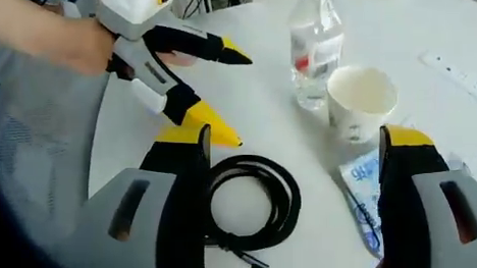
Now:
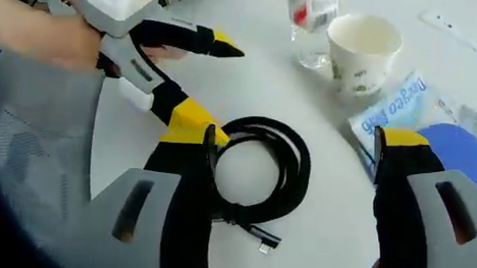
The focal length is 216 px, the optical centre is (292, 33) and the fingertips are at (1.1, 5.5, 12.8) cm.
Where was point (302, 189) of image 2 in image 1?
[292, 224]
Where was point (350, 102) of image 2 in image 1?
[343, 148]
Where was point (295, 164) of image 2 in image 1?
[286, 201]
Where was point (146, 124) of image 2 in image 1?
[150, 131]
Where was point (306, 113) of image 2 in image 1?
[300, 154]
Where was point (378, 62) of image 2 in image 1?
[372, 119]
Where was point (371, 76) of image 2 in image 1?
[365, 130]
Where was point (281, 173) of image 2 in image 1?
[273, 210]
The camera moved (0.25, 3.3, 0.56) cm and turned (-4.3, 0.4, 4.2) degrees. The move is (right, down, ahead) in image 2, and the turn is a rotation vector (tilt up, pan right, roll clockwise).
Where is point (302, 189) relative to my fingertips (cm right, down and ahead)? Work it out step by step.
In image 1: (292, 224)
Lens distortion: too large to triangulate
Depth ~ 13.8 cm
Right of the camera ~ 0.8 cm
Down from the camera ~ 12.4 cm
Offset = (right, down, depth) - fingertips = (0.8, 12.4, 13.8) - (1.1, 5.5, 12.8) = (-0.3, 6.9, 1.0) cm
If I closed now, would that point be between the fingertips? no
